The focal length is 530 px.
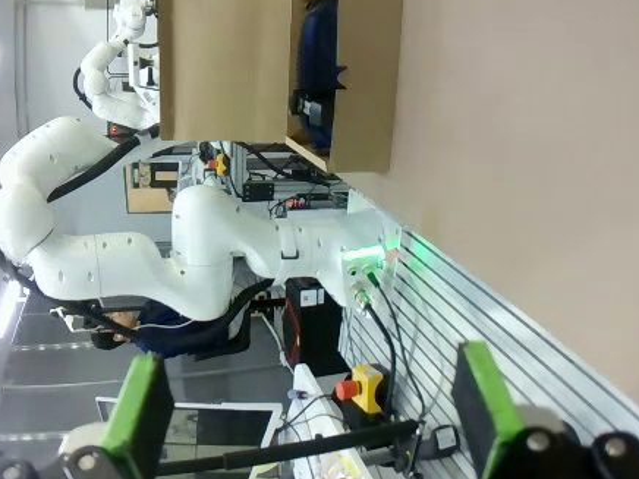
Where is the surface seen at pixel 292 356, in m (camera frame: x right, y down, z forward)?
(-0.132, 0.592, 2.610)

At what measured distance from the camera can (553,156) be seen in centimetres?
39.8

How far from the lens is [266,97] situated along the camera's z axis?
78.5 cm

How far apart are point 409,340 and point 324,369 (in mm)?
1711

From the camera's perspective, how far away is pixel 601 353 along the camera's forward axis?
0.359 metres

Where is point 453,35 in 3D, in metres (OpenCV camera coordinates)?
(0.142, -0.210, 0.508)

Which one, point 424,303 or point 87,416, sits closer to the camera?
point 424,303

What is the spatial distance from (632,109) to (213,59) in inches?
23.48

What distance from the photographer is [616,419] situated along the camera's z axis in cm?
48.5

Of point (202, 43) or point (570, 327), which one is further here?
point (202, 43)

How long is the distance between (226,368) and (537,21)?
4.351 meters

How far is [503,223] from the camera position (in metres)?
0.469

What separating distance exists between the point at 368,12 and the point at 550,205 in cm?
32.7

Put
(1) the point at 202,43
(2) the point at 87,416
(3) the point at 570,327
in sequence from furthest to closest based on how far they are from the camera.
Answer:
1. (2) the point at 87,416
2. (1) the point at 202,43
3. (3) the point at 570,327

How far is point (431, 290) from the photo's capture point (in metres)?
0.855

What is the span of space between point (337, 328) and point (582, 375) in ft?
6.652

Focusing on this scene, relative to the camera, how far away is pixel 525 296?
1.460 feet

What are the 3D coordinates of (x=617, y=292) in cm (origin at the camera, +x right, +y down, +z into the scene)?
(21.9, 4.0, 34.3)

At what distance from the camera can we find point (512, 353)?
662 millimetres

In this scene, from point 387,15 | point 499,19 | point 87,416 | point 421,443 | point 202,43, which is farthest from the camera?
point 87,416

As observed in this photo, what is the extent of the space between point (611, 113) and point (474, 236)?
8.17 inches

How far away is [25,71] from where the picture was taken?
4.779 m

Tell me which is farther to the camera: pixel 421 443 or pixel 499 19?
pixel 421 443
